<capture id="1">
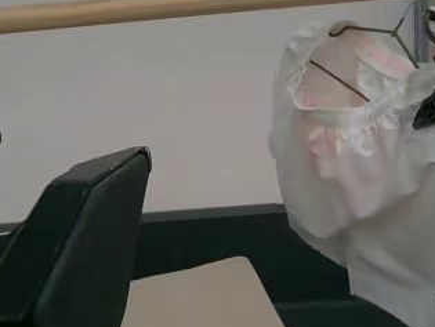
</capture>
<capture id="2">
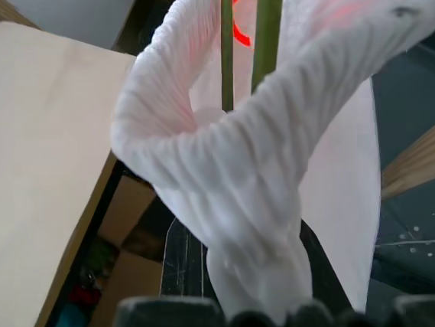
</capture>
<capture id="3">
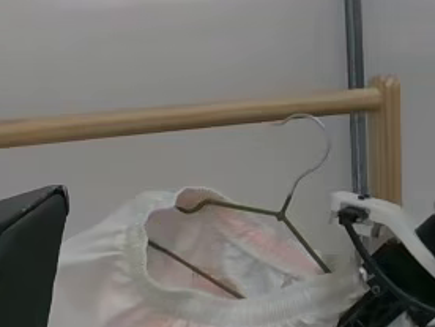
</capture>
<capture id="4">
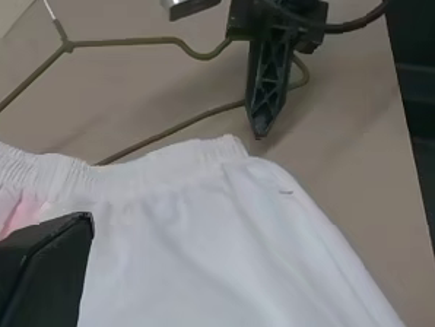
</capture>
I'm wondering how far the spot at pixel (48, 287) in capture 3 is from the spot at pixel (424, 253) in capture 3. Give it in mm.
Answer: 381 mm
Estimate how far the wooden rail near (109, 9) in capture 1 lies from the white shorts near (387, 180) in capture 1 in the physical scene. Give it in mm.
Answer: 362 mm
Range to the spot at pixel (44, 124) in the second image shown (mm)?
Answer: 422 mm
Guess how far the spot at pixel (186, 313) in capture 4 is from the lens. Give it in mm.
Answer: 310 mm
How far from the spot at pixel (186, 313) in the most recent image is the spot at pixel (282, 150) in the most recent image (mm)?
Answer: 151 mm
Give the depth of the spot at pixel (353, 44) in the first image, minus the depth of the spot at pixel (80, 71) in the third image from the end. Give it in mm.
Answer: 209 mm
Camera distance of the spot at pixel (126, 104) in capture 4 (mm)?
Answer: 490 mm
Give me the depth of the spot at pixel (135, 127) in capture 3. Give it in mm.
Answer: 639 mm
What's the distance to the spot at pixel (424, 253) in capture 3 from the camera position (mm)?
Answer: 434 mm
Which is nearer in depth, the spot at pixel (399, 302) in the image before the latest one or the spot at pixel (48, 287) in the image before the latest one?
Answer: The spot at pixel (48, 287) in the image before the latest one
